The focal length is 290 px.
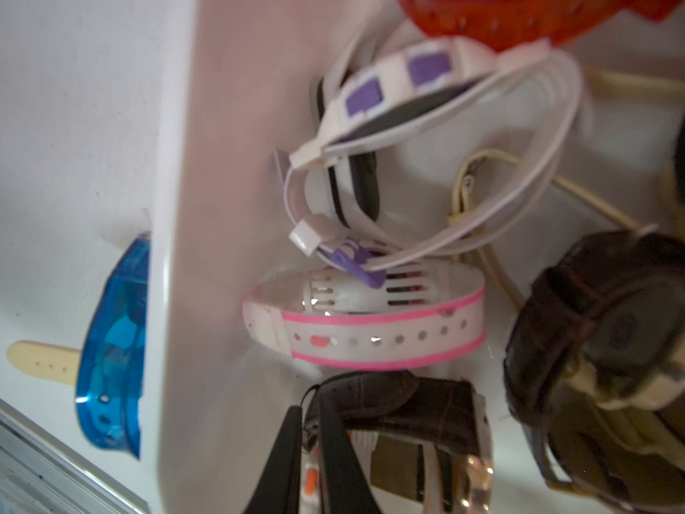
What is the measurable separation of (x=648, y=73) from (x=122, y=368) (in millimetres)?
156

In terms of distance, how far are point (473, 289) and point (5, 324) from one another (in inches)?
10.90

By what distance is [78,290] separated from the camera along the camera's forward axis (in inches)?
5.87

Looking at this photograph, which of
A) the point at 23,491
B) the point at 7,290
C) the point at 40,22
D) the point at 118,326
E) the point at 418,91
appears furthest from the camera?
the point at 23,491

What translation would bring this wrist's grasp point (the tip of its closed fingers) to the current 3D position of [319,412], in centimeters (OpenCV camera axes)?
(0.2, -0.8, -1.0)

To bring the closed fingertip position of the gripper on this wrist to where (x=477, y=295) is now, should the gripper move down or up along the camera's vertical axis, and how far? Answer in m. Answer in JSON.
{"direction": "up", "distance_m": 0.042}

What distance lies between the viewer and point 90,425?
0.256ft

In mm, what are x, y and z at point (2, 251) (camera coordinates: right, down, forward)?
(-204, -3, 153)

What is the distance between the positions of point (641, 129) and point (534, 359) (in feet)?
0.207

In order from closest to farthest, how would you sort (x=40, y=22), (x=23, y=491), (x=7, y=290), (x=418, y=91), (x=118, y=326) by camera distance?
(x=418, y=91) → (x=118, y=326) → (x=40, y=22) → (x=7, y=290) → (x=23, y=491)

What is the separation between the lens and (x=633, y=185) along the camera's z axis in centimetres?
8.8

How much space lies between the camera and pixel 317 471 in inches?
2.67

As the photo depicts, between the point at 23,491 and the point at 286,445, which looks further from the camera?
the point at 23,491

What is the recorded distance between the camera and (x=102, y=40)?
0.111 m

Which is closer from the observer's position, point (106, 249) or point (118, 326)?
point (118, 326)

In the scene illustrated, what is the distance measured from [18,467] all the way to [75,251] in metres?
0.216

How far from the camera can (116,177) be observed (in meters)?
0.126

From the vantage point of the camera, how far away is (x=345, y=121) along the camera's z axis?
62 mm

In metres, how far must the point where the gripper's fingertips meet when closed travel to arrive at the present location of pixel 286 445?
0.031

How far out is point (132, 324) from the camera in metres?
0.078

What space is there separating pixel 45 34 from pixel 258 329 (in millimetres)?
157

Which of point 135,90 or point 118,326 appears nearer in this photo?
point 118,326

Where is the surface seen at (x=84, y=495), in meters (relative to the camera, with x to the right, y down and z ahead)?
(-0.197, 0.171, 0.202)

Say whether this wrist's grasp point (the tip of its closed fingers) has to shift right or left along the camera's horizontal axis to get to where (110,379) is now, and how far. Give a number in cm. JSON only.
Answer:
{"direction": "left", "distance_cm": 5.9}

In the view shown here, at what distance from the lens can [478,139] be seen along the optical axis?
0.299 ft

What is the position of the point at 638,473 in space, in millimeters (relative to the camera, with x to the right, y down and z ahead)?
(84, 57, 91)
